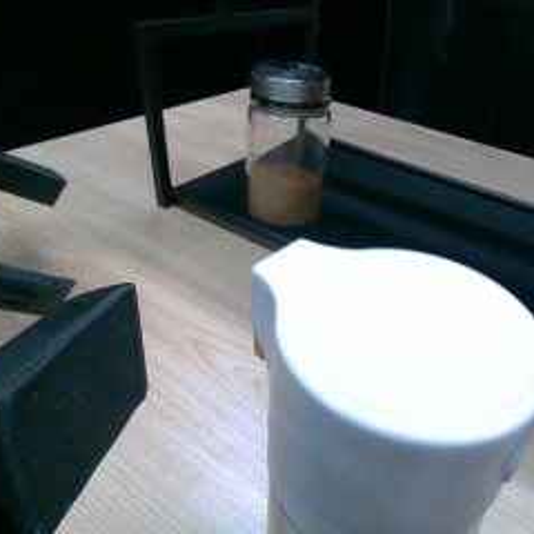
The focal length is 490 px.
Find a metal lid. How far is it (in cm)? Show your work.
Location: (294, 83)
Opposite edges: (252, 80), (330, 87)
Span in pixels = √((330 − 252)² + (87 − 80)²) = 78 px
Actual span ≈ 4.9 cm
Distance from the camera = focal length × actual span / span in pixels = 490 × 4.9 / 78 = 30.8 cm
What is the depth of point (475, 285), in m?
0.110
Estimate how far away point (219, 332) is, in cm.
27.1
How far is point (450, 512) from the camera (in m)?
0.085
